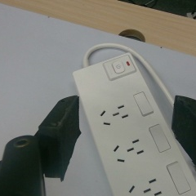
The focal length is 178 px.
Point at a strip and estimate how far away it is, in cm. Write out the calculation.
Location: (133, 135)
Edges: (94, 139), (163, 116)
Size in the image = √((163 - 94)² + (139 - 116)²) = 73 px
True size ≈ 8.4 cm
Distance = focal length × true size / size in the image = 178 × 8.4 / 73 = 20.5 cm
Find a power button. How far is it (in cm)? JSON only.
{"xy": [119, 68], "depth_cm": 23.2}
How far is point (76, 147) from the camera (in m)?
0.226
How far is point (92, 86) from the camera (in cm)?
22.7
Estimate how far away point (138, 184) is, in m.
0.184
